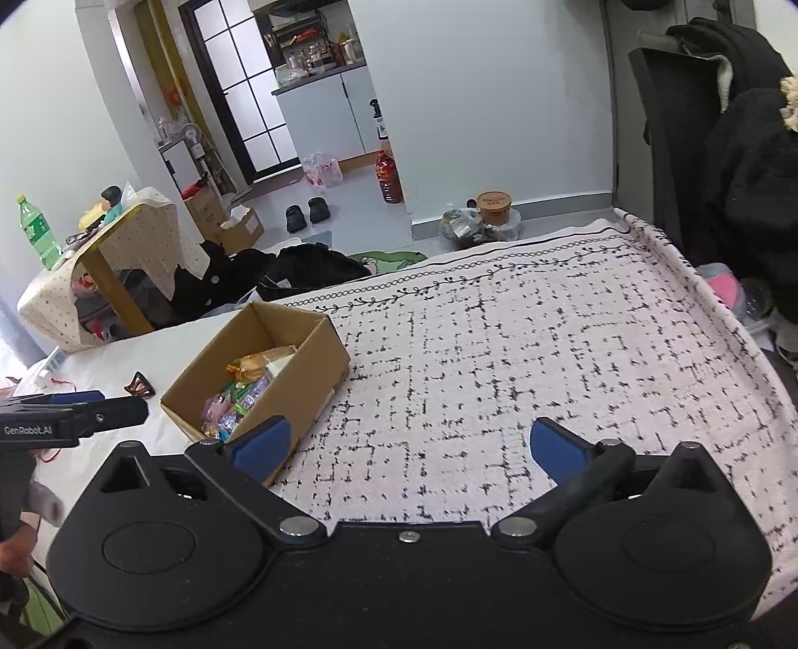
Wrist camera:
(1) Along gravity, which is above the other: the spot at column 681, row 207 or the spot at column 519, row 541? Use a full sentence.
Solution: Of the spot at column 681, row 207 and the spot at column 519, row 541, the spot at column 519, row 541 is higher.
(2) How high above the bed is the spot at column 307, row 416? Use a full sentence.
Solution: Measured up from the bed, the spot at column 307, row 416 is at 3.3 cm.
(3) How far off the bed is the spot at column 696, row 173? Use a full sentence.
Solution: Measured up from the bed, the spot at column 696, row 173 is at 13.5 cm.
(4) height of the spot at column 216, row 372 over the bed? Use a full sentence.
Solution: Relative to the bed, the height of the spot at column 216, row 372 is 7.1 cm.
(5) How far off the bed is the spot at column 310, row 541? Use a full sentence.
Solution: Relative to the bed, the height of the spot at column 310, row 541 is 29.2 cm.
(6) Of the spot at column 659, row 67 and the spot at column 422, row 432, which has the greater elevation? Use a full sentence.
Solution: Of the spot at column 659, row 67 and the spot at column 422, row 432, the spot at column 659, row 67 is higher.
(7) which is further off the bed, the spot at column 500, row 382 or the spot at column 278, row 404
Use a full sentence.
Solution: Of the spot at column 500, row 382 and the spot at column 278, row 404, the spot at column 278, row 404 is higher.
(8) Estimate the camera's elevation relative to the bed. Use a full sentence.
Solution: The lens's height over the bed is 34.6 cm.
